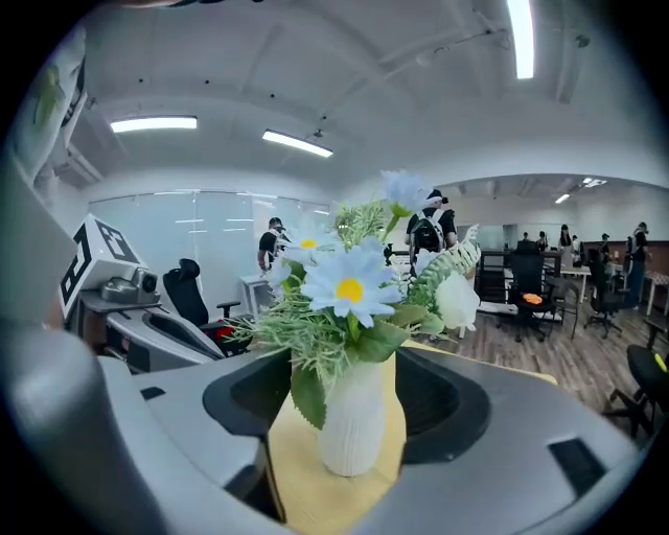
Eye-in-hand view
I need to know if the point at column 340, row 139 is closer than 1 meter to the camera. Write 1 for yes and 0 for no. Answer: 0
is the point at column 225, row 140 nearer to camera compared to the point at column 314, row 207
Write 1 for yes and 0 for no. Answer: 1
Looking at this photo, what's the depth of the point at column 347, row 168? Answer: The camera is 4.04 meters from the point at column 347, row 168.
The point at column 203, row 277 is how far from the camera? Answer: Close to 2.47 meters.
So how far is the point at column 314, row 207 from the point at column 438, row 140? Answer: Somewhere around 3.27 meters.
What distance is the point at column 214, row 316 from the camera at? Answer: Its depth is about 2.60 meters.
Work out how far the point at column 438, row 140 is from the camera's viewpoint. Answer: Around 2.26 meters.
